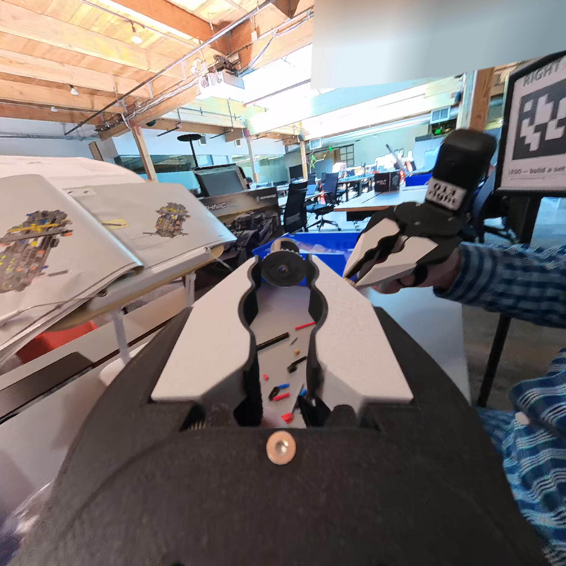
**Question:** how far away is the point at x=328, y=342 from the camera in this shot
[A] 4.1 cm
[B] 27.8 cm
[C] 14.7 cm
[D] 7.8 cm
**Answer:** [D] 7.8 cm

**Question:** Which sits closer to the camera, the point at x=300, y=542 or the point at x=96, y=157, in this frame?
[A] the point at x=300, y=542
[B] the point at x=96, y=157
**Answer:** [A] the point at x=300, y=542

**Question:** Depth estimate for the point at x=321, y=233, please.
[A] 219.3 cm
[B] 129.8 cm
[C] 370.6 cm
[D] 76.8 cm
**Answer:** [D] 76.8 cm

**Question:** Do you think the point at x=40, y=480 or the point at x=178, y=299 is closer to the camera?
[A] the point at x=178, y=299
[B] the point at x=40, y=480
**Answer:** [B] the point at x=40, y=480

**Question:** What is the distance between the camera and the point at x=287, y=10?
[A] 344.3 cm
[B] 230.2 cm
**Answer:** [A] 344.3 cm

